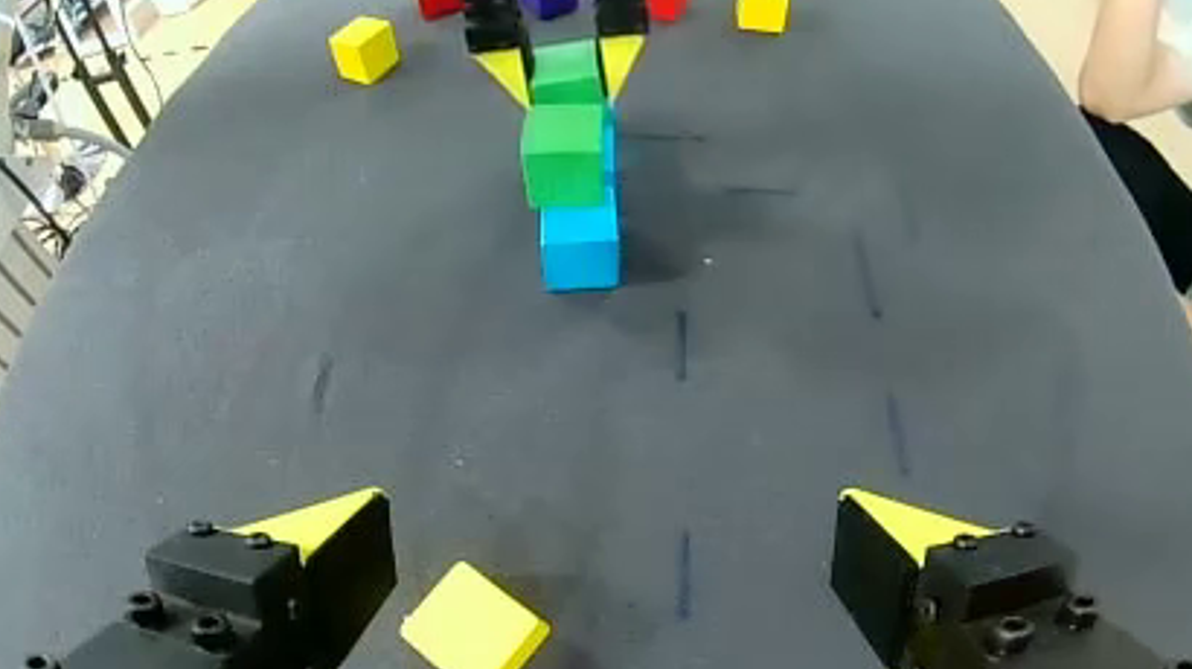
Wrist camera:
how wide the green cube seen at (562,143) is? 3.0cm
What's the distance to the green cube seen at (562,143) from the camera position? 22.0cm
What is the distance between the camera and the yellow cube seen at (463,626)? 14.7cm
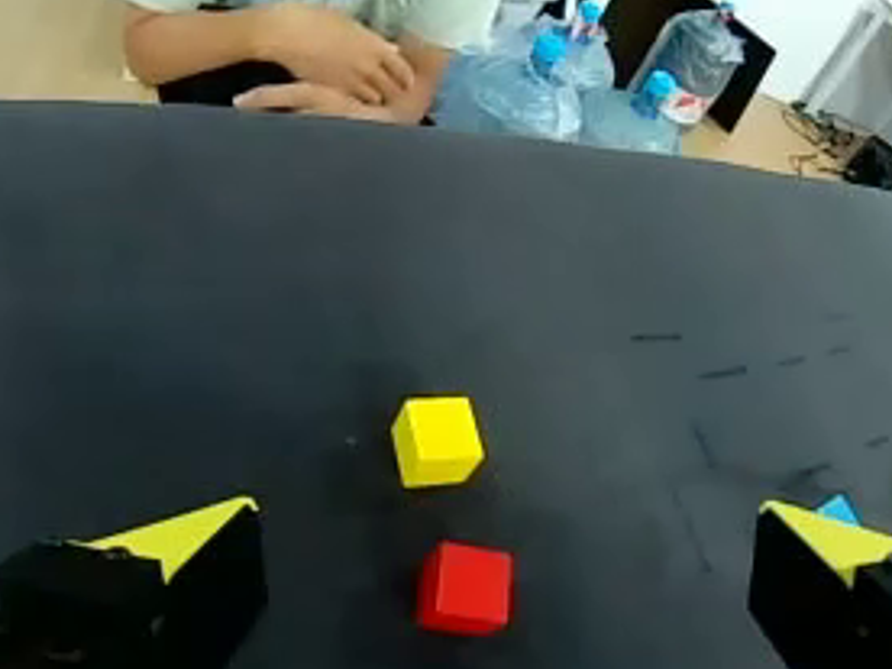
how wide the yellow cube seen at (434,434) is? 3.5cm
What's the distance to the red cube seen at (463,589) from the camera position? 24.4cm
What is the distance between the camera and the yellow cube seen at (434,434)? 28.5cm
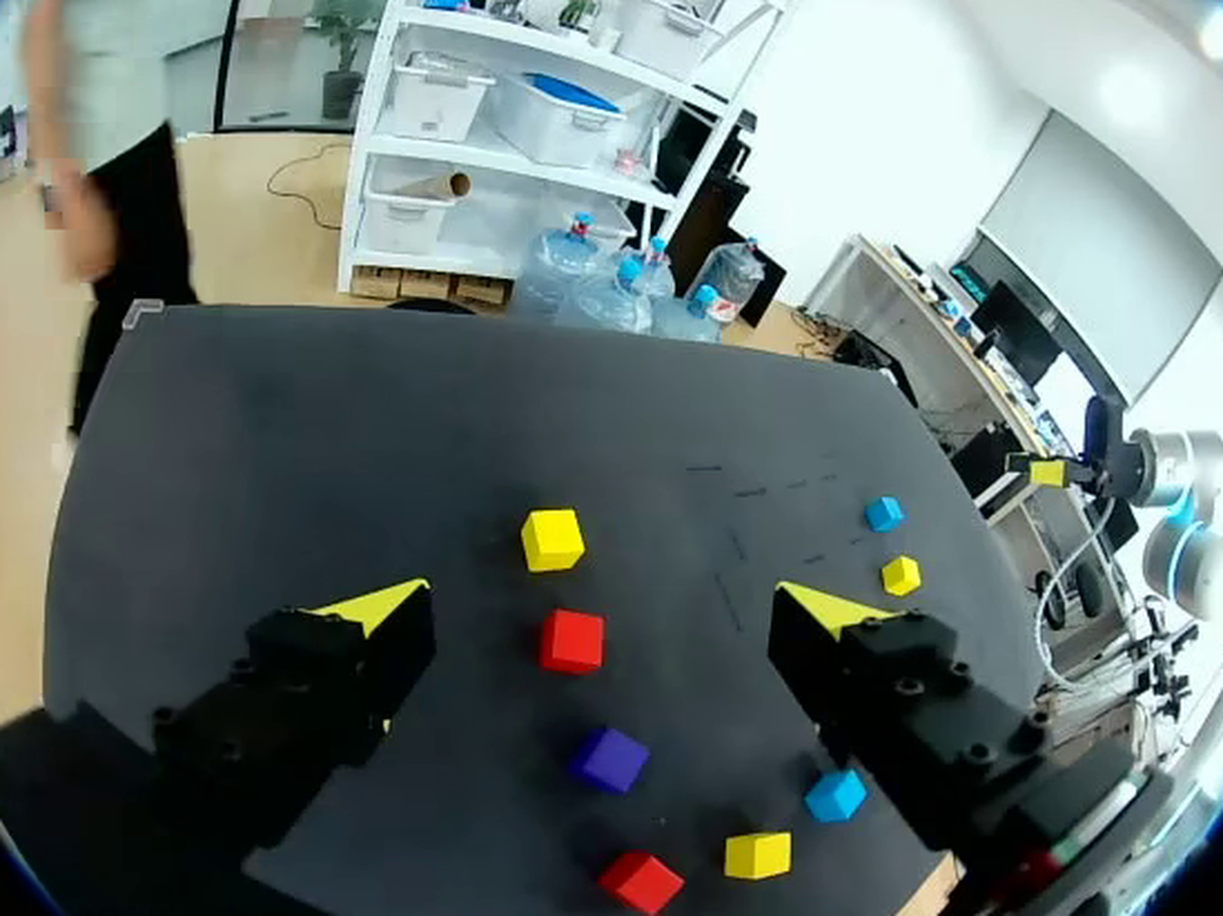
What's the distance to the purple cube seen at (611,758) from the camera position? 20.2cm
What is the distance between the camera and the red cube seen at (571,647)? 24.2cm
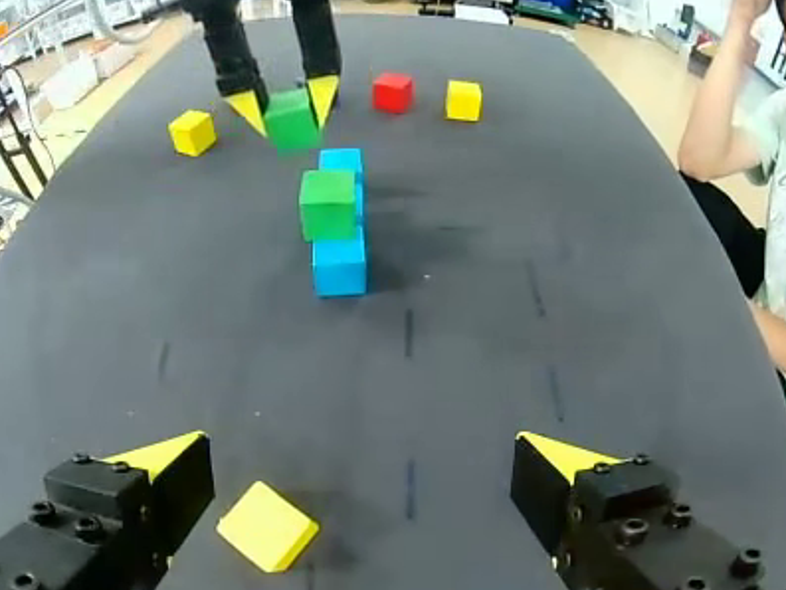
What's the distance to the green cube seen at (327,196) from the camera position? 21.9cm
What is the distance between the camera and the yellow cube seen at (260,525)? 14.7cm
